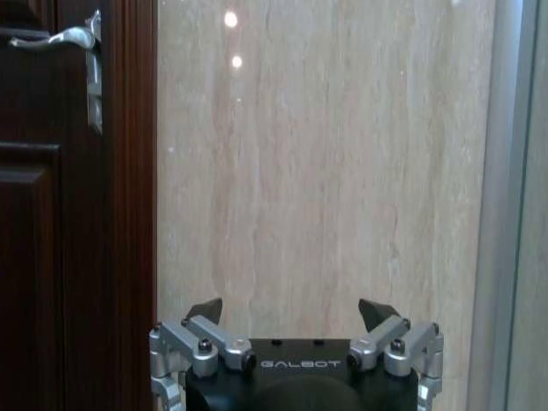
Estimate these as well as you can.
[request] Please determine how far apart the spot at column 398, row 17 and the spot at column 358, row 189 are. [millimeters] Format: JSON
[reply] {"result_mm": 201}
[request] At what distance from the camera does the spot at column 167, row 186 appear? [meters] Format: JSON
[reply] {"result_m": 0.41}
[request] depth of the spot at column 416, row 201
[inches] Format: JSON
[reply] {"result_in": 17}
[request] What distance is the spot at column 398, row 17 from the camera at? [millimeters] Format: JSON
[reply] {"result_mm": 424}
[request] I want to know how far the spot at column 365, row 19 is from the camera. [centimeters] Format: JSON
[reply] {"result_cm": 42}
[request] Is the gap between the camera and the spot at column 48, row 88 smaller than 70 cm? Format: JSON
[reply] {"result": true}
